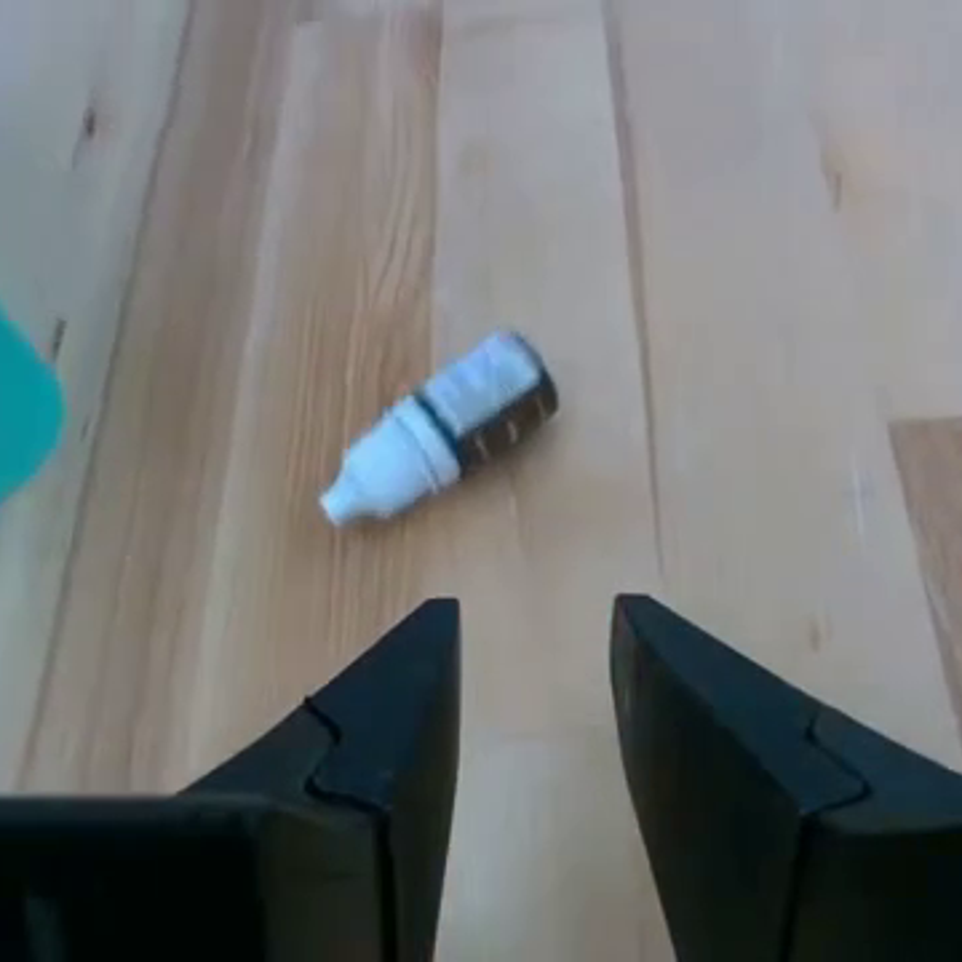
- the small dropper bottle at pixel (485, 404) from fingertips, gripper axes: 6 mm left / 16 mm up / 58 mm forward.
